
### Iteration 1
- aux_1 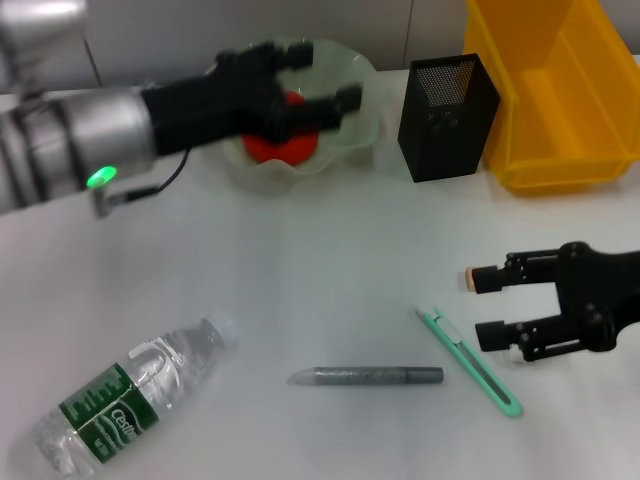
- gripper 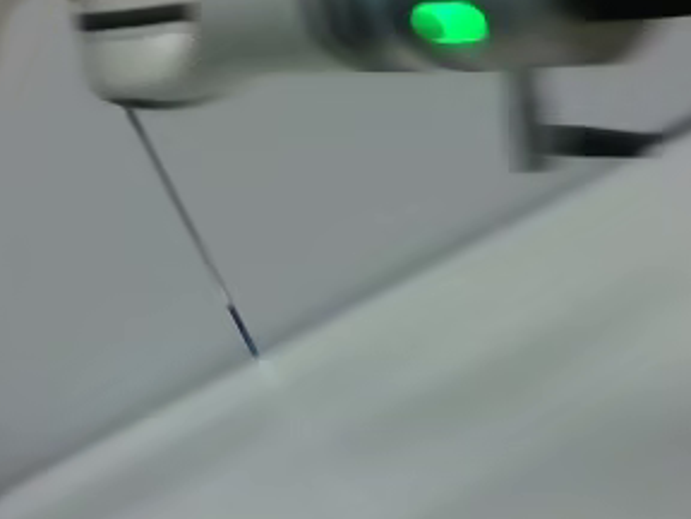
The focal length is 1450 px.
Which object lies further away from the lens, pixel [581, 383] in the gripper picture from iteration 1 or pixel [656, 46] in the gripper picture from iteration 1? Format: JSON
{"value": "pixel [656, 46] in the gripper picture from iteration 1"}
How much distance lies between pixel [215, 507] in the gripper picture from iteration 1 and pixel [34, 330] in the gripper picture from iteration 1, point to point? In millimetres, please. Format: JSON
{"value_mm": 191}

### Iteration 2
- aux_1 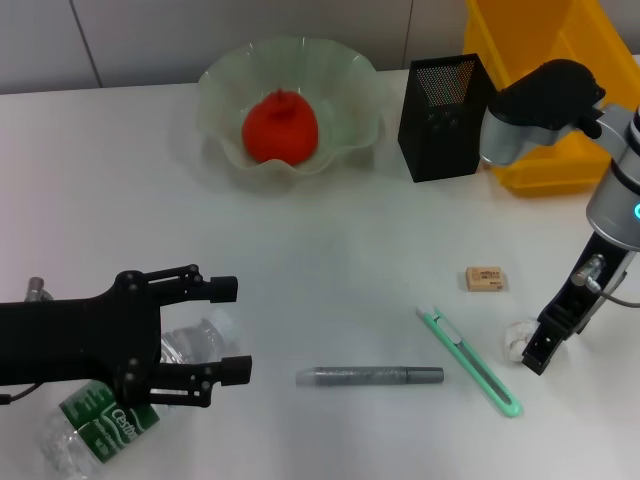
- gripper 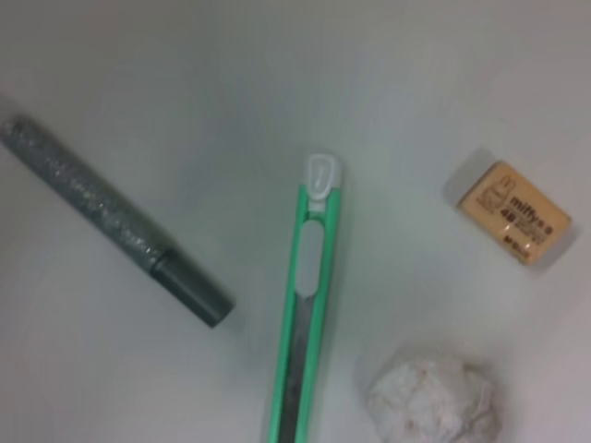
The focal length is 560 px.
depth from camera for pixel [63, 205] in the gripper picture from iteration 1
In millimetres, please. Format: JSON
{"value_mm": 850}
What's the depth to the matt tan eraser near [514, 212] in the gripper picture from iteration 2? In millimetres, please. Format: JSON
{"value_mm": 194}
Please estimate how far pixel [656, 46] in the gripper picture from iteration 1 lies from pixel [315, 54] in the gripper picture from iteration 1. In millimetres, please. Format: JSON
{"value_mm": 505}
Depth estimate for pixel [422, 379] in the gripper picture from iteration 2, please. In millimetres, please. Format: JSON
{"value_mm": 194}
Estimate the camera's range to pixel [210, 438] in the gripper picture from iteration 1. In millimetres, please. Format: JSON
{"value_mm": 828}
